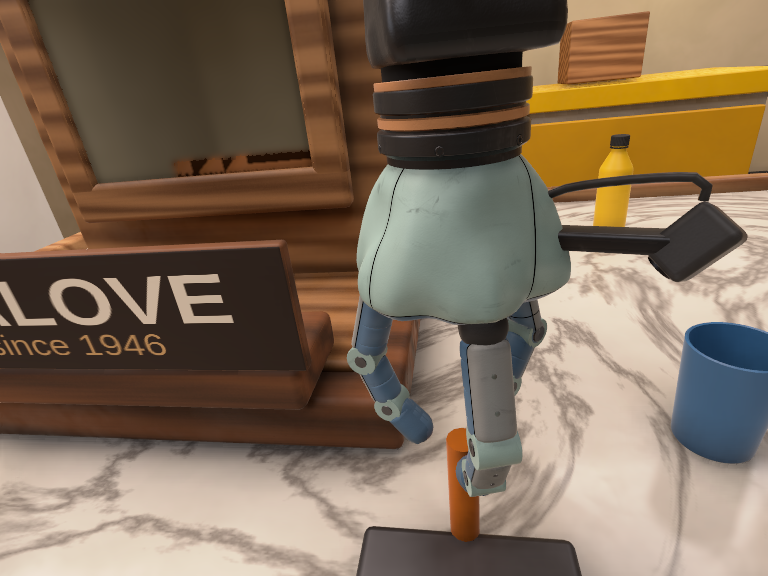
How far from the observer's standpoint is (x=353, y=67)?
462 millimetres

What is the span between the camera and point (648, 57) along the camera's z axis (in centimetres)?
310.5

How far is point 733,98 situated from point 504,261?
2.667 meters

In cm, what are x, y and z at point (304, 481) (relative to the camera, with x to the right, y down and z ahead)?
(-6.5, 15.9, 35.1)

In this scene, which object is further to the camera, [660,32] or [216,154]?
[660,32]

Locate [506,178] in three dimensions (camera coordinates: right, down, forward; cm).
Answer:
(4.4, -3.9, 15.3)

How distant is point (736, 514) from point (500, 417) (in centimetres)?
25.6

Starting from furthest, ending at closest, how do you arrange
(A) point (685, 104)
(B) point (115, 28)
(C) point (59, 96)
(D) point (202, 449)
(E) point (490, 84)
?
(A) point (685, 104), (C) point (59, 96), (B) point (115, 28), (D) point (202, 449), (E) point (490, 84)

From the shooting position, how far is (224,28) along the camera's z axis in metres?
0.436

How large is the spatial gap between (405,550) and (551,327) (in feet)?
1.117

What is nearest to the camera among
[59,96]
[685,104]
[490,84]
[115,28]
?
[490,84]

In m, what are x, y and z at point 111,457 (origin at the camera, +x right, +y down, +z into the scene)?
(-0.253, 0.158, 0.398)

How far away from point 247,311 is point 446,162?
0.647 feet

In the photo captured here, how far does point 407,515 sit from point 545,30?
1.014 ft

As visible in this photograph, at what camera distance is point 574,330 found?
1.671 ft

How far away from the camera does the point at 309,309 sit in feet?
1.591

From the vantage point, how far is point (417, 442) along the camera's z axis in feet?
0.809

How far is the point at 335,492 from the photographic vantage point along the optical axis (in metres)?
0.339

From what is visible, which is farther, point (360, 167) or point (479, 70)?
point (360, 167)

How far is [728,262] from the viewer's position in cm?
62.8

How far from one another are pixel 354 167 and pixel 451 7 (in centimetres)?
39.4

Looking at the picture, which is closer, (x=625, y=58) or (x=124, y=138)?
(x=124, y=138)

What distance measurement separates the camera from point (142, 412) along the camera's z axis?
39.1cm
